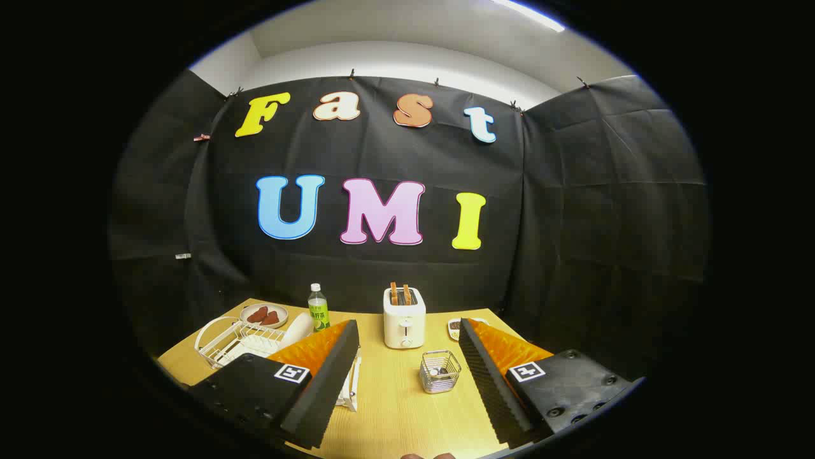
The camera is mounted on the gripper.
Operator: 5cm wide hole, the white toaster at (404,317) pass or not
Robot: no
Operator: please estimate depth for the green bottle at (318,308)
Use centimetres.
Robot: About 54.4cm from the camera.
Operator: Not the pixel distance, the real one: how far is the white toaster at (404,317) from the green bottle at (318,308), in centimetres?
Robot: They're about 25.9cm apart.
